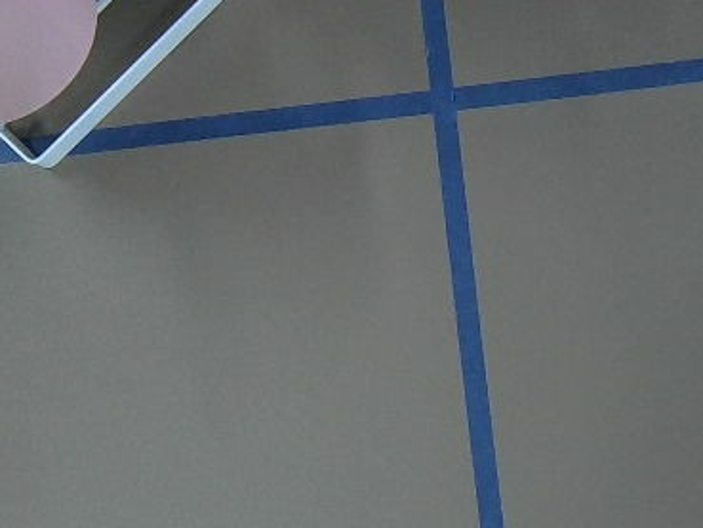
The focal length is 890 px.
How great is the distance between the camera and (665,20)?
0.369 m

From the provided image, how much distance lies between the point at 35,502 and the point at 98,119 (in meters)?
0.167

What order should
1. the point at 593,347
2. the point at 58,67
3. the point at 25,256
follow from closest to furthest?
1. the point at 58,67
2. the point at 593,347
3. the point at 25,256

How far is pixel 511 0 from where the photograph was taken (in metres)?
0.377

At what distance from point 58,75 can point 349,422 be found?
0.177 meters

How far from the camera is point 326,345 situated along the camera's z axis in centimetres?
38.3

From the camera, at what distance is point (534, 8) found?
37.6cm

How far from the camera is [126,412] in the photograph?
392 millimetres

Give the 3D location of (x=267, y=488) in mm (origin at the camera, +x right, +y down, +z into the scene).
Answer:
(-36, 97, 384)

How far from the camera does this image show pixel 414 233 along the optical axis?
0.380 metres

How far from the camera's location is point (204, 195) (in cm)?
39.0

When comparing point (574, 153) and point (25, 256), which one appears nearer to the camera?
point (574, 153)

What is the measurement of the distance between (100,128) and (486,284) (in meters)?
0.179

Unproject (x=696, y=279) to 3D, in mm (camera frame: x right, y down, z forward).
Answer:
(146, 6, 365)

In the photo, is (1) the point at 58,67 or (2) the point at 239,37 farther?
(2) the point at 239,37

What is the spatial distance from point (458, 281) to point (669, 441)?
0.113 metres

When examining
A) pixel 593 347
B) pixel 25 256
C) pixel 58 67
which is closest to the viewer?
pixel 58 67

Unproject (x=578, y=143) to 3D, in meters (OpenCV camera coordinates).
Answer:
(0.097, -0.051, 0.372)

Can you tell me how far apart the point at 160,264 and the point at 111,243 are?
0.076 feet

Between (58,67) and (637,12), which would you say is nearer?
(58,67)

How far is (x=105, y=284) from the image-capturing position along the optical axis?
0.394m

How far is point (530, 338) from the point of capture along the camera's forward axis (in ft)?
1.222

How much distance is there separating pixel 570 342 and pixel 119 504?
0.206 metres
